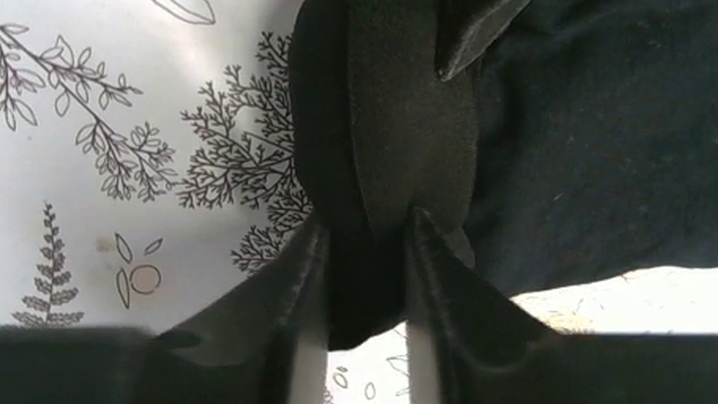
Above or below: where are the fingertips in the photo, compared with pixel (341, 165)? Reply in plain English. In the photo, the fingertips are below pixel (341, 165).
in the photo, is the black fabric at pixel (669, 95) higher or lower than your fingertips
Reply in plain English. The black fabric at pixel (669, 95) is higher in the photo.
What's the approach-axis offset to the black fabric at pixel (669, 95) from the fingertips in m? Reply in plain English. The axial distance from the jaws to the black fabric at pixel (669, 95) is 0.037 m.
